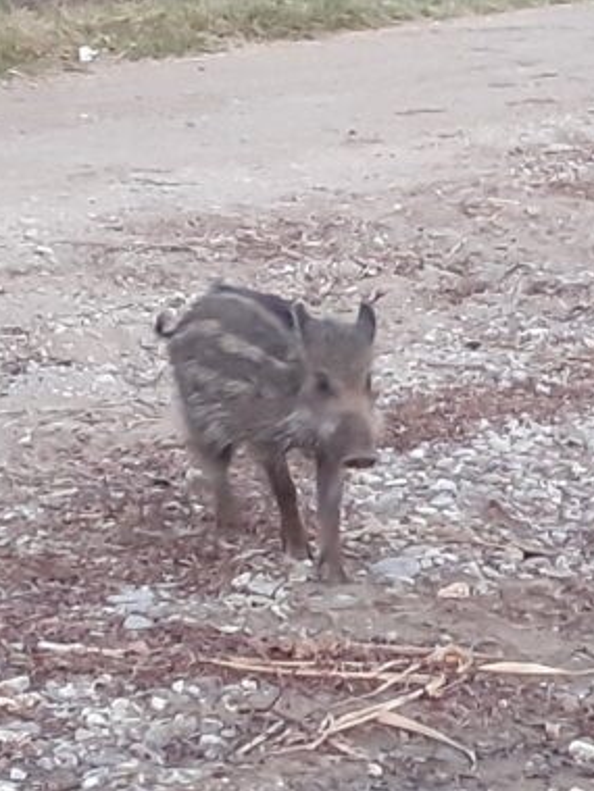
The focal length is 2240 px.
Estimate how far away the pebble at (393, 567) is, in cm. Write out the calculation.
Edge pixels: (372, 567), (421, 569)
Actual size ≈ 11.9 cm
Size in the image = √((421 - 372)² + (569 - 567)²) = 49 px
Distance = focal length · actual size / size in the image = 2240 · 11.9 / 49 = 544.0 cm
